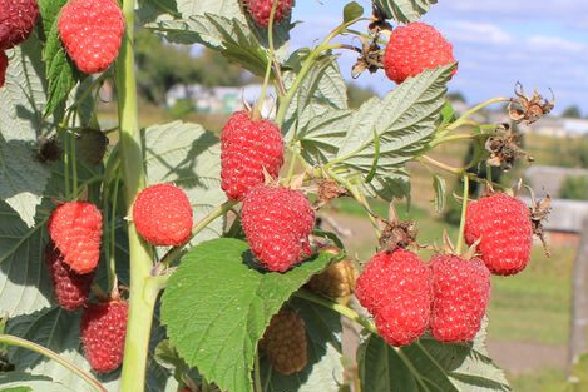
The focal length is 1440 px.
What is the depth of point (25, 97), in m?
0.40
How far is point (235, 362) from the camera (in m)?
0.38
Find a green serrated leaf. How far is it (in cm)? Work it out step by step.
Position in the image: (227, 311)
Edges: (203, 377), (246, 244)
Size in the image = √((246 − 203)² + (377 − 244)²) = 140 px
Actual size ≈ 3.7 cm
Depth = focal length × actual size ÷ size in the image = 1440 × 3.7 ÷ 140 = 38.1 cm
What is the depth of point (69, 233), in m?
0.40
